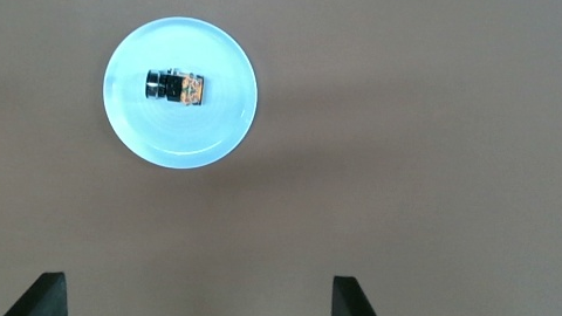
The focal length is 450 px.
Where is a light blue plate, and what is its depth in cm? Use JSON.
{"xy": [175, 135], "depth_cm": 57.6}
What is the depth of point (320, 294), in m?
0.635
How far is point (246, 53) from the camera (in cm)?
55.6
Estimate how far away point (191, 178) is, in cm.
59.2
